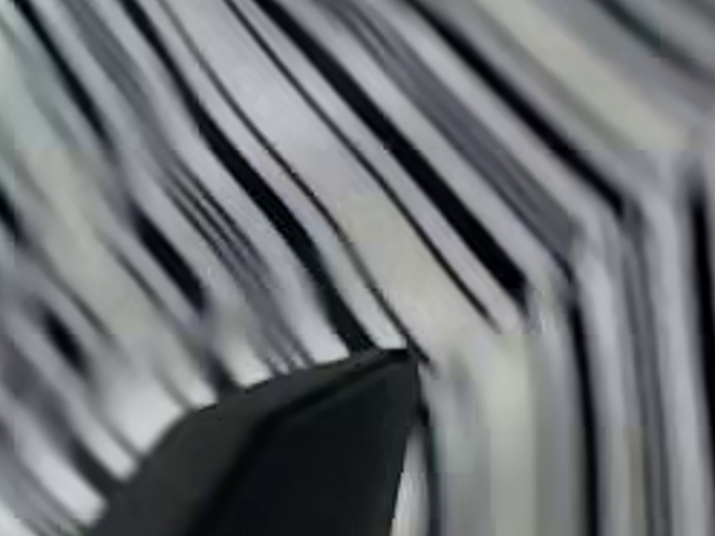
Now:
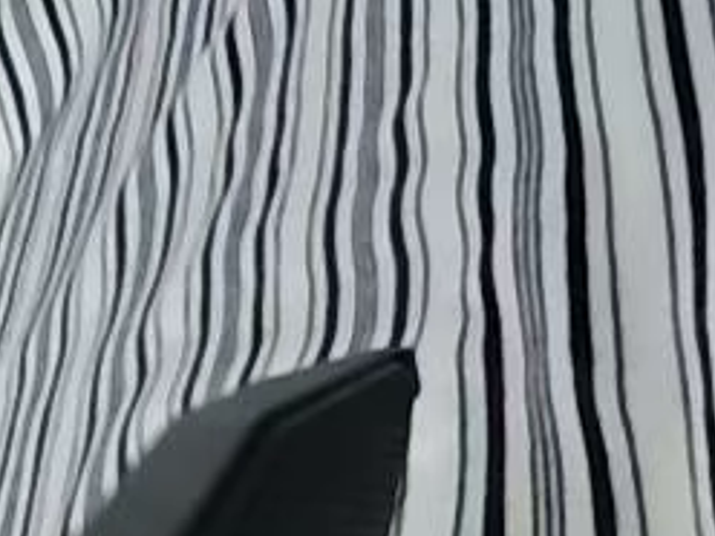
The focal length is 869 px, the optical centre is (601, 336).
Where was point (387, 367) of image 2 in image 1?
on the gripper
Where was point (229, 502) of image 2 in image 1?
on the gripper
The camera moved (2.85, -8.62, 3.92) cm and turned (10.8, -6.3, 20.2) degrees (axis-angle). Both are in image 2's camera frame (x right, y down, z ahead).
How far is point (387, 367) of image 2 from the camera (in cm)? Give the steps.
Same point in image 1: it moves with the camera, so can't triangulate
Depth ~ 8.8 cm
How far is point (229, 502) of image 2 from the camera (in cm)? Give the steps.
Same point in image 1: it moves with the camera, so can't triangulate
Depth ~ 6.3 cm
